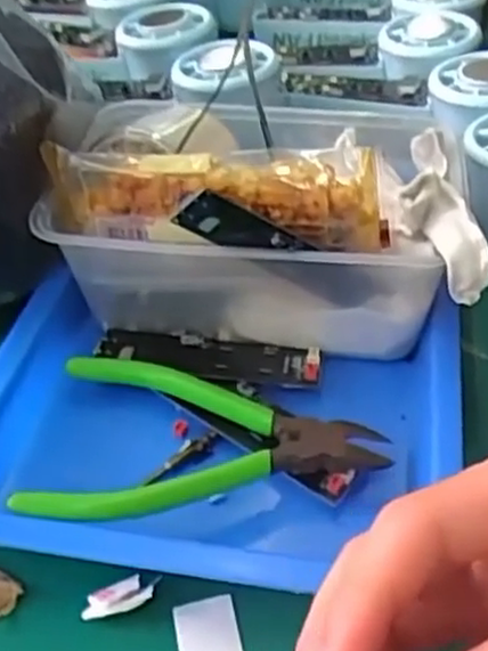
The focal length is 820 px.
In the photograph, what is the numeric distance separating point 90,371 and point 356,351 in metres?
0.107

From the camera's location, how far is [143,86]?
460mm

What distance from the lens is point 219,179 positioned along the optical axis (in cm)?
30.0

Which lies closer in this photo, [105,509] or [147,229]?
[105,509]

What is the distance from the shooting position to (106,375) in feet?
1.077

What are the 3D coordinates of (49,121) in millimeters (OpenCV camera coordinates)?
(-73, -77, 312)

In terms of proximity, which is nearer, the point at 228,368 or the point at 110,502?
the point at 110,502

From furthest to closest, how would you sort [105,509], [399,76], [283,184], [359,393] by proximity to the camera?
[399,76]
[359,393]
[283,184]
[105,509]

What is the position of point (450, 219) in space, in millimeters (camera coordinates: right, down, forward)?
(76, -39, 296)

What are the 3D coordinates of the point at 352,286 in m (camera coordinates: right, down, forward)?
(0.042, -0.015, 0.315)

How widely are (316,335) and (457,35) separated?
21.5 cm

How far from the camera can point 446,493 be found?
0.198 meters

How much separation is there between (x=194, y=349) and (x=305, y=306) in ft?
0.167

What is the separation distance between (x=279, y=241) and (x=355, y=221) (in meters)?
0.030

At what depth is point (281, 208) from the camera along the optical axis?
29.9 cm

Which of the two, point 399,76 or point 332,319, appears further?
point 399,76

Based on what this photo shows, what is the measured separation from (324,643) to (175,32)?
0.363 m

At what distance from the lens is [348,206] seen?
295mm

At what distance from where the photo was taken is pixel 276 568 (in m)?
0.253

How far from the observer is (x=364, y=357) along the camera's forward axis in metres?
0.342

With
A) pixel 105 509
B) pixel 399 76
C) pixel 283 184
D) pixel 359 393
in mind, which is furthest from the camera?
pixel 399 76

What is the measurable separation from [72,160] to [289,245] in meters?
0.090

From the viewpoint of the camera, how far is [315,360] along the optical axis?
1.082 ft
